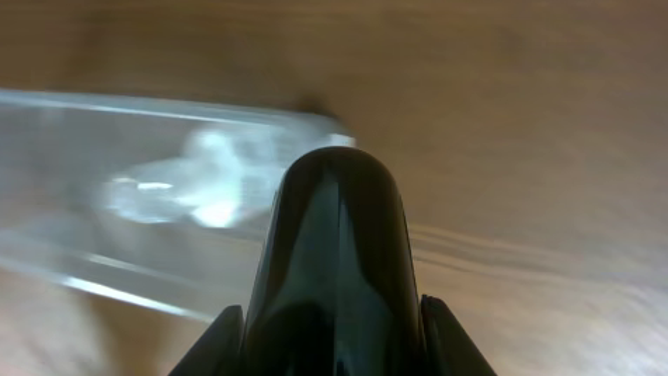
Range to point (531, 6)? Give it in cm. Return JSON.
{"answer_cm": 27.6}
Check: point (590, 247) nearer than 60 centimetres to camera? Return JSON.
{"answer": true}
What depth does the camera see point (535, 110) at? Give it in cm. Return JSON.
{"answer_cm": 29.0}
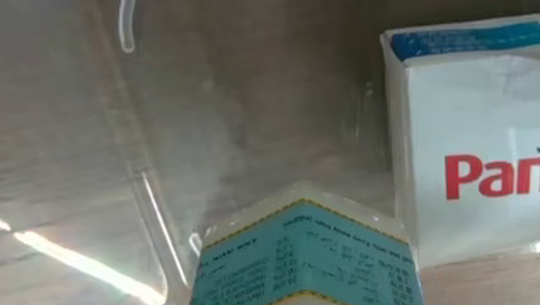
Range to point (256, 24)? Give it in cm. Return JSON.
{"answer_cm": 13.3}
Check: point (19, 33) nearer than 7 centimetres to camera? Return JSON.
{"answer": false}
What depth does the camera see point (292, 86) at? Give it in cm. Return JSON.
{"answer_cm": 14.0}
